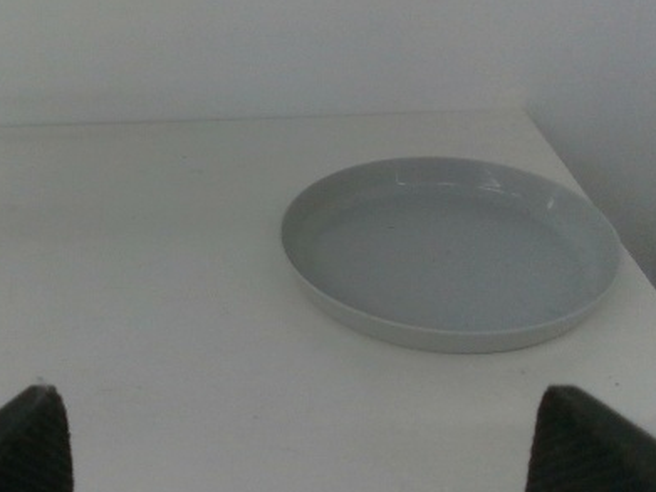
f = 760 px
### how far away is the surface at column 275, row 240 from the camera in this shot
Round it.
46 centimetres

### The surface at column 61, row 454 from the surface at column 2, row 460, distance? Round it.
2 centimetres

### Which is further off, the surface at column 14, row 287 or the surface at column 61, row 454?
The surface at column 14, row 287

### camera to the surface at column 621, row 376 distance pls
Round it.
36 centimetres

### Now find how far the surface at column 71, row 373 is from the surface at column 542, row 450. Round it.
29 centimetres

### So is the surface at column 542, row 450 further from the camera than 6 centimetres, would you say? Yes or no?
Yes

